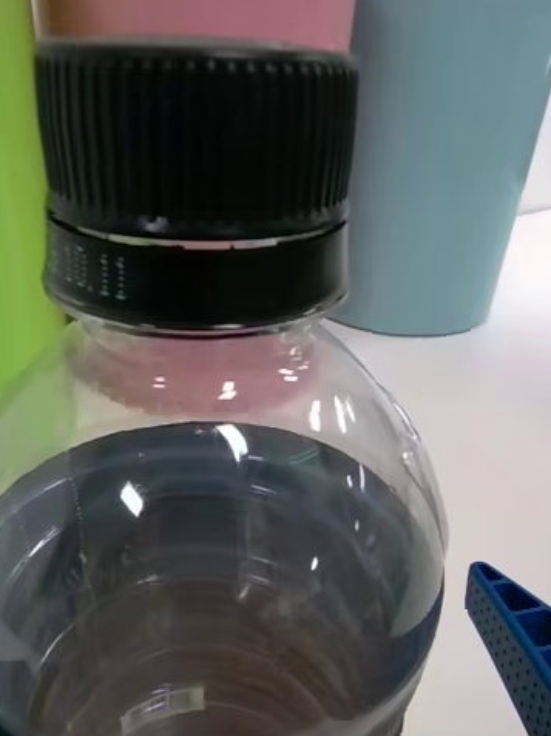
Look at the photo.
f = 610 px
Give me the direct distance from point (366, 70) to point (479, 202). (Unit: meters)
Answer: 0.106 m.
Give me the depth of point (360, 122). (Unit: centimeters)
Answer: 38.5 cm.
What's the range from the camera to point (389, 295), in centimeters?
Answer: 41.9 cm.
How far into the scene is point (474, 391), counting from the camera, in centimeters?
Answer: 37.1 cm.
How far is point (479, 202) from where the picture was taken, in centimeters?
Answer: 39.6 cm.
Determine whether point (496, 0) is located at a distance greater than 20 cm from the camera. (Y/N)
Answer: Y.
